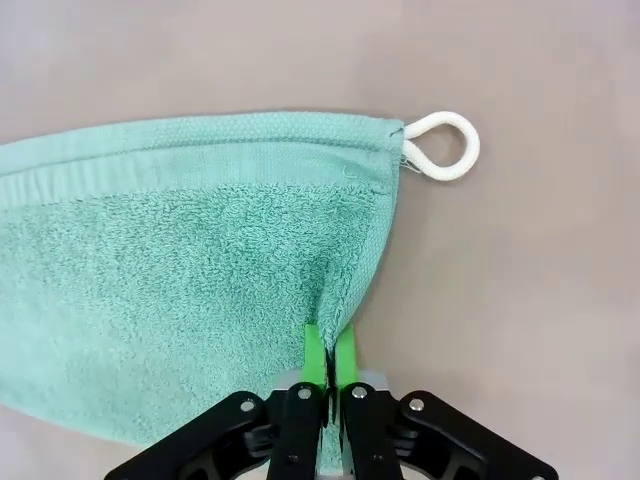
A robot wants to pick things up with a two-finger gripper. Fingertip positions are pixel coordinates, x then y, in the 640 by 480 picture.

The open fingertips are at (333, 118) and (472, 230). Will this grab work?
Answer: No

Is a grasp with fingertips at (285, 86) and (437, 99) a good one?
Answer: No

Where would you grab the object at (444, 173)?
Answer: [[360, 130], [501, 153]]

